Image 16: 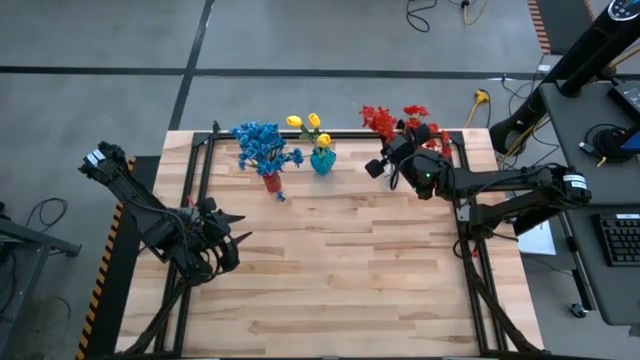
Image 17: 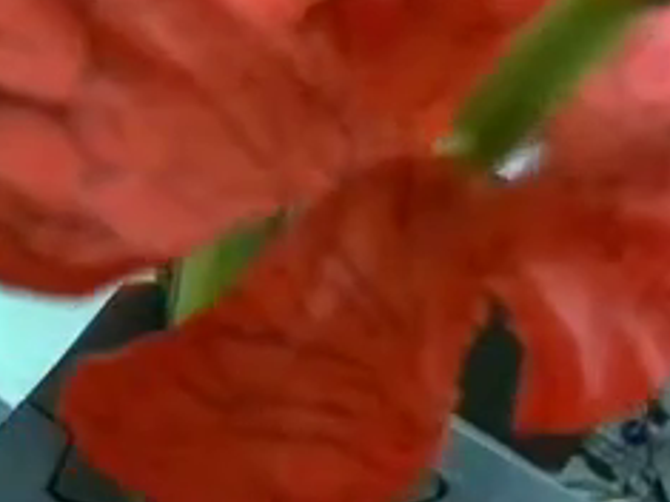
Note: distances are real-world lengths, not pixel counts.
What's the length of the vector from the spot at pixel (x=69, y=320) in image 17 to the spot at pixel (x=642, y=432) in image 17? 69.2 inches
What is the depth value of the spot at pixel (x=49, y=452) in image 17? 2.6 inches
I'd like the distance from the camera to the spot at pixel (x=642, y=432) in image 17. 118.7 inches
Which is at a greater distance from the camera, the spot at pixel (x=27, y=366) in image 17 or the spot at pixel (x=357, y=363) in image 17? The spot at pixel (x=27, y=366) in image 17
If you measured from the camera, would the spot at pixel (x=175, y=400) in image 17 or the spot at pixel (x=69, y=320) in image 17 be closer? The spot at pixel (x=175, y=400) in image 17
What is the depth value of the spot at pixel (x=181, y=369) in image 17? 2.4 inches
